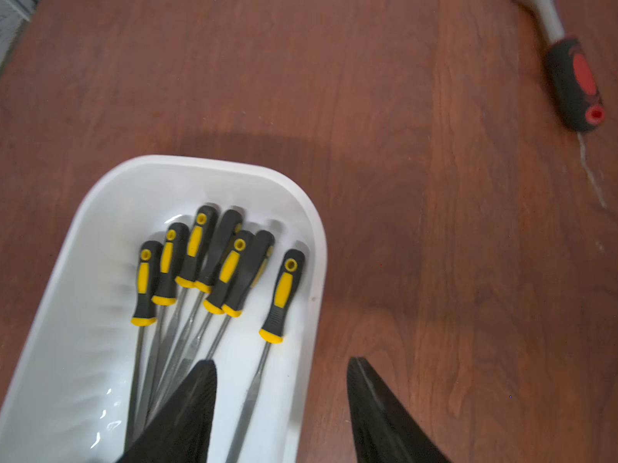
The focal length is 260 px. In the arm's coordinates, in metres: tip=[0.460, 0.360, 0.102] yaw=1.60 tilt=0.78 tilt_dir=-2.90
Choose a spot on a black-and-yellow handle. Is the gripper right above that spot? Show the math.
Black-and-yellow handle: pixel (291, 269)
Where the gripper would land: (315, 347)
Offset right in the picture ≈ -0.014 m
Offset up in the picture ≈ 0.048 m
Picture right, in the arm's axes = (cos(yaw), sin(yaw)) = (cos(1.60), sin(1.60)) = (-0.029, 1.000)
Picture up, in the arm's axes = (-sin(yaw), cos(yaw)) = (-1.000, -0.029)
Move = offset right * picture right + offset up * picture up = -0.014 * (-0.029, 1.000) + 0.048 * (-1.000, -0.029) = (-0.048, -0.015) m
Goal = tip + move = (0.460, 0.360) + (-0.048, -0.015) = (0.412, 0.345) m
Length of the move = sqrt((-0.048)^2 + (-0.015)^2) = 0.050 m
Lined up (within 0.02 m)? 0.050 >= 0.02, so no
